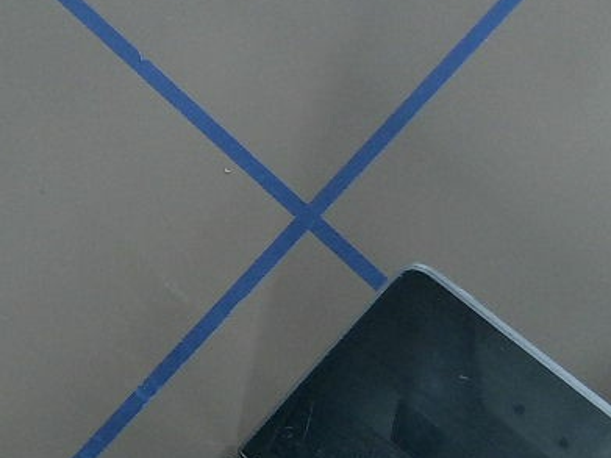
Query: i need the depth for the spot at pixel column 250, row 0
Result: The distance between the lens and the spot at pixel column 250, row 0 is 435 mm.
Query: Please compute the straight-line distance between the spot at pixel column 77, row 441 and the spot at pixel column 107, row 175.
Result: Going straight from the spot at pixel column 77, row 441 to the spot at pixel column 107, row 175 covers 152 mm.
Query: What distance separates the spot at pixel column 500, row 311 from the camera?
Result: Seen from the camera, the spot at pixel column 500, row 311 lies at a depth of 412 mm.
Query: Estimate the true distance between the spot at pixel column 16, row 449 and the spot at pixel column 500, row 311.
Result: The 3D distance between the spot at pixel column 16, row 449 and the spot at pixel column 500, row 311 comes to 284 mm.
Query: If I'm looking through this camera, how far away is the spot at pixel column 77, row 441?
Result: Seen from the camera, the spot at pixel column 77, row 441 lies at a depth of 402 mm.
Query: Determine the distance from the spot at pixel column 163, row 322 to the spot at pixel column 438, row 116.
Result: The spot at pixel column 163, row 322 and the spot at pixel column 438, row 116 are 198 mm apart.
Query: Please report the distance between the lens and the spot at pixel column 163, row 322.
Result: From where the picture was taken, the spot at pixel column 163, row 322 is about 411 mm away.
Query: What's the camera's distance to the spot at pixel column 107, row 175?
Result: The estimated depth of the spot at pixel column 107, row 175 from the camera is 422 mm.
